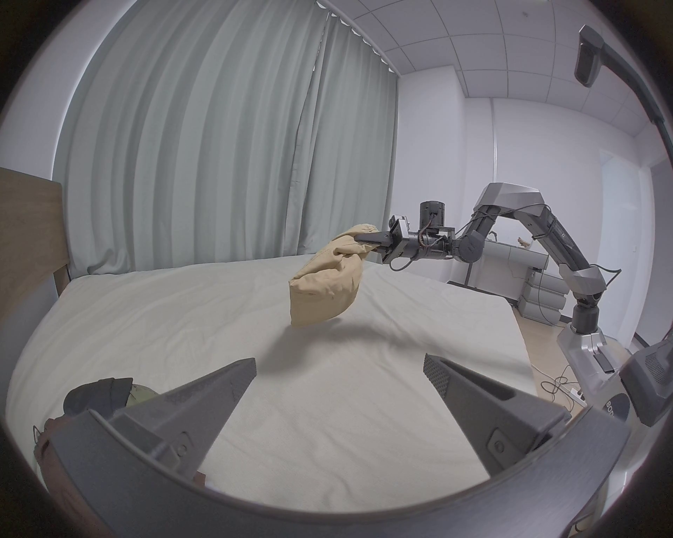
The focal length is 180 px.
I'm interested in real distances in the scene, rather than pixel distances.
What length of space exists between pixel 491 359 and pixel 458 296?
1.699 feet

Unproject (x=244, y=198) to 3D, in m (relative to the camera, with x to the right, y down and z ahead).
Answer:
(-0.569, -0.437, 1.009)

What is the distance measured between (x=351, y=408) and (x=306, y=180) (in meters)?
1.379

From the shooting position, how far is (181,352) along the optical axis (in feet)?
0.973

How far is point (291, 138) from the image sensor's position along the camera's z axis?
43.46 inches

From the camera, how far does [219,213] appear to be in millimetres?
935

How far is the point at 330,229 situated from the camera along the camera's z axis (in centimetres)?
159.4

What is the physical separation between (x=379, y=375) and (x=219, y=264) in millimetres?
1021

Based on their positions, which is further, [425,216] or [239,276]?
[239,276]

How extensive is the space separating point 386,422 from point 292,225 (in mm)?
1292

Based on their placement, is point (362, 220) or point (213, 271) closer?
point (213, 271)

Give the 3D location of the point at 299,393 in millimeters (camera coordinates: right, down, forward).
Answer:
(-65, 218, 279)

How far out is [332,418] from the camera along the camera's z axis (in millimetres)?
240

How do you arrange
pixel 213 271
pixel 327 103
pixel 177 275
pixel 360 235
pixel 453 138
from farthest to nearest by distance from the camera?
1. pixel 453 138
2. pixel 327 103
3. pixel 213 271
4. pixel 177 275
5. pixel 360 235

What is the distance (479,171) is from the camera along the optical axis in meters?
1.861

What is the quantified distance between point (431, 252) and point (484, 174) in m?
2.597

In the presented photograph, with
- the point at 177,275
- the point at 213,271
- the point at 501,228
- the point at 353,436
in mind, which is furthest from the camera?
the point at 501,228

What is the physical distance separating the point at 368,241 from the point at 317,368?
27.8cm

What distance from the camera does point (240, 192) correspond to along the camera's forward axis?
989 mm

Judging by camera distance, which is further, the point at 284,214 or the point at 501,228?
the point at 501,228

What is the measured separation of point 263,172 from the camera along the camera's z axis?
106.6 cm

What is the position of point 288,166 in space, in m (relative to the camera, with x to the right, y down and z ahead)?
(-0.342, -0.736, 1.169)

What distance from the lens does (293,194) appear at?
124.2 cm
